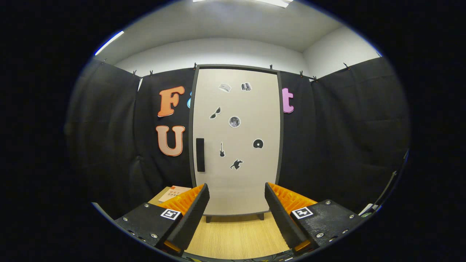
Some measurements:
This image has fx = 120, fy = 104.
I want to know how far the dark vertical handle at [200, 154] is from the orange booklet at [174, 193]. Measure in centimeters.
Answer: Around 59.5 cm.
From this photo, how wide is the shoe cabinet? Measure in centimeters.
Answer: Around 37.2 cm.
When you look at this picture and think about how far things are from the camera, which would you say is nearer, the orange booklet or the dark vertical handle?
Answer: The dark vertical handle.
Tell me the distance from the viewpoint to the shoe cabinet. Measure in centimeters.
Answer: Around 45.0 cm.
